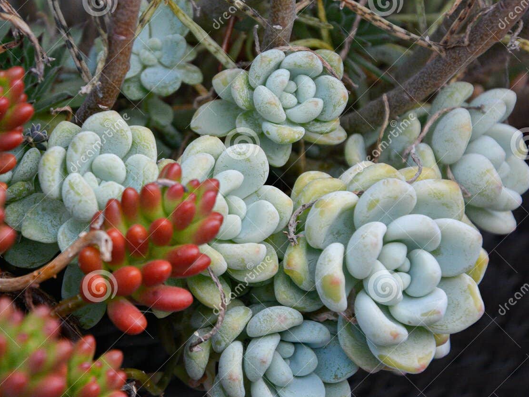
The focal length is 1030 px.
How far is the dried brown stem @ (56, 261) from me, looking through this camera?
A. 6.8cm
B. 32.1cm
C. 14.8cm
B

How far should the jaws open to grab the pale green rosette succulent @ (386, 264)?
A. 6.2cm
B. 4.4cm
A

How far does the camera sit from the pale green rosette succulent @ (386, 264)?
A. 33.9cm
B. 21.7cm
A

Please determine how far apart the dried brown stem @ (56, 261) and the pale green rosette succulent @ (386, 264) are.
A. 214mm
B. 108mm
B

